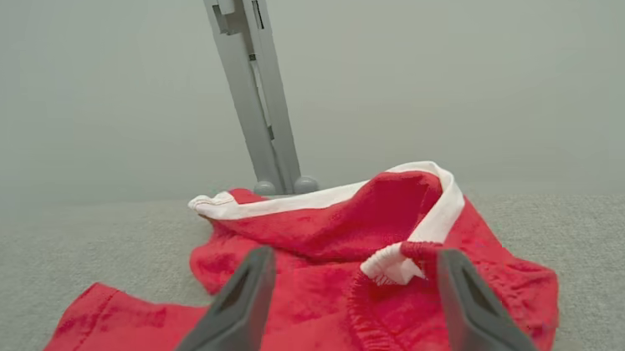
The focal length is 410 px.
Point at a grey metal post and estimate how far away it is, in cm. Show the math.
Location: (242, 59)
Edges: (222, 64), (274, 51)
Size in pixels = sqrt((274 - 222)**2 + (64 - 51)**2) = 54 px
True size ~ 7.8 cm
Distance from the camera = focal length * true size / size in pixels = 410 * 7.8 / 54 = 59.2 cm
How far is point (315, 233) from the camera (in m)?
0.24
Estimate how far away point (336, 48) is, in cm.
55.5
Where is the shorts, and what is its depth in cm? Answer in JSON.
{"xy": [325, 328], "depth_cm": 19.4}
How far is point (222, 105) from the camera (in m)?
0.62
